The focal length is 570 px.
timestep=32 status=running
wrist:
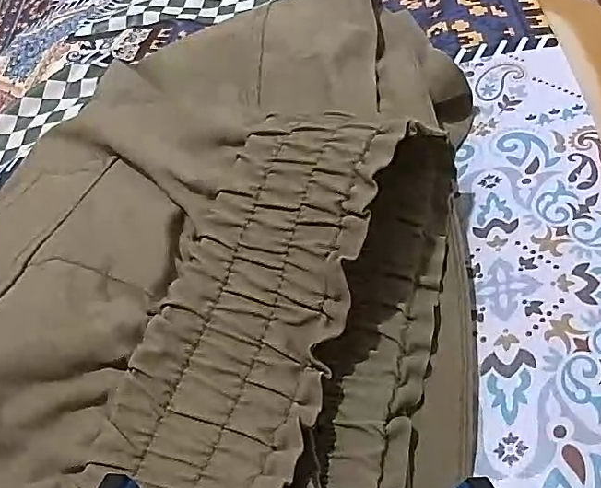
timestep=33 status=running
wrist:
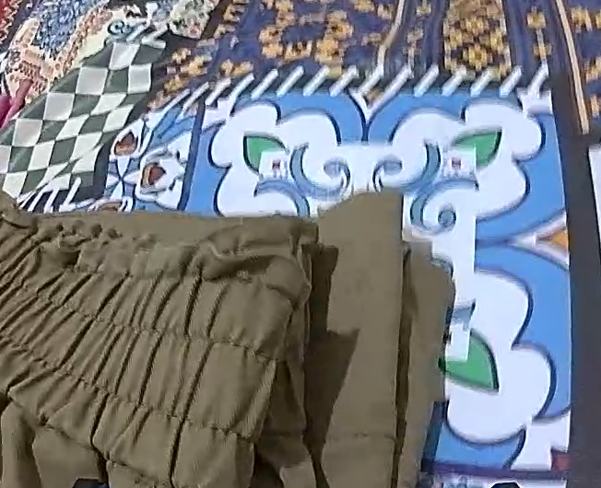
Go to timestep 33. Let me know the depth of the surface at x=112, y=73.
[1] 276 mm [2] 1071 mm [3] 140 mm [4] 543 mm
1
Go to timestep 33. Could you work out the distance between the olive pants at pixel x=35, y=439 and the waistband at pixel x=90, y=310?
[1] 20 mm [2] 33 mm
2
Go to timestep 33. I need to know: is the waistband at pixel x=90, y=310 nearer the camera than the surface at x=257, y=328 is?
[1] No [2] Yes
1
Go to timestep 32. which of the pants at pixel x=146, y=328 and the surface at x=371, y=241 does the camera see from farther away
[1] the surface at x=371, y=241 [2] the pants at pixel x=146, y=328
1
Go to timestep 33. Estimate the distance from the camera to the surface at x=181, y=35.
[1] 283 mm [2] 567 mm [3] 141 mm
1
